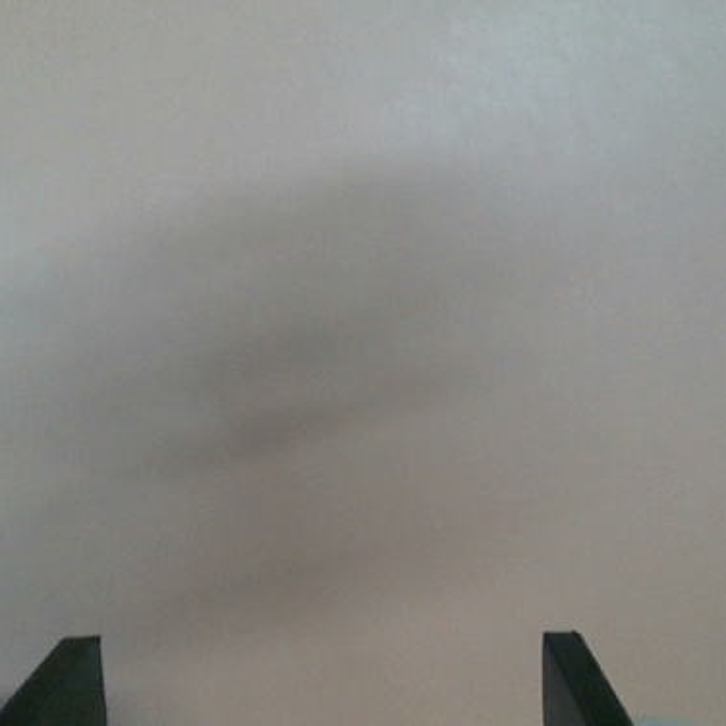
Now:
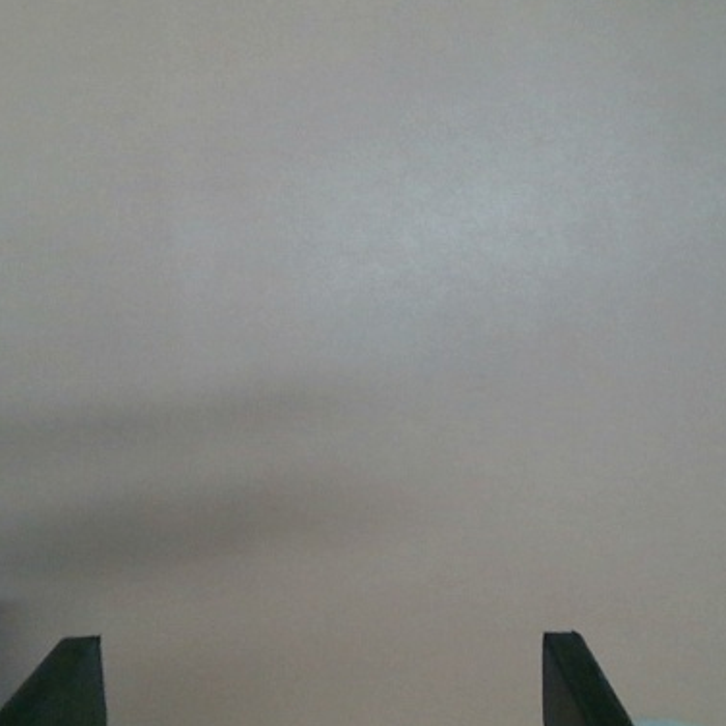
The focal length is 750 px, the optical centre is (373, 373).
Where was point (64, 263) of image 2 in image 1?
[56, 334]
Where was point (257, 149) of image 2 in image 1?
[251, 144]
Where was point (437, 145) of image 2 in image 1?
[488, 86]
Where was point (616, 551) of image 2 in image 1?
out of view
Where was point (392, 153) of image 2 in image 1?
[429, 111]
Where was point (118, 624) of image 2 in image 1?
[220, 703]
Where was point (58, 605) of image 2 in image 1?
[153, 692]
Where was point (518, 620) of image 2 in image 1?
[675, 646]
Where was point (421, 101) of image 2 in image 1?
[456, 28]
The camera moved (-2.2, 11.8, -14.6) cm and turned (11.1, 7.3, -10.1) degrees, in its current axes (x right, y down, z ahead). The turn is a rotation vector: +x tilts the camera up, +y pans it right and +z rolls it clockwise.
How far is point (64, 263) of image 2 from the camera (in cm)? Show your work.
Same point in image 1: (56, 334)
Lens distortion: small
Without the rotation = (56, 334) rotated by (-11.1, -7.3, 10.1) degrees = (-64, 414)
Disparity in y = 414 - 263 = 151 px
Pixels from centre = 414 - 373 = 41 px
Depth = (focal length × move down - pixels from centre × move ahead) / disparity = (750 × 11.8 - 41 × (-14.6)) / 151 = (8850 - (-598.6)) / 151 = 9448.6 / 151 = 62.6 cm
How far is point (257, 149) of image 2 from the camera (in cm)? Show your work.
Same point in image 1: (251, 144)
Lens distortion: small
Without the rotation = (251, 144) rotated by (-11.1, -7.3, 10.1) degrees = (187, 266)
Disparity in y = 266 - 149 = 117 px
Pixels from centre = 266 - 373 = -107 px
Depth = (focal length × move down - pixels from centre × move ahead) / disparity = (750 × 11.8 - (-107) × (-14.6)) / 117 = (8850 - 1562.2) / 117 = 7287.8 / 117 = 62.3 cm
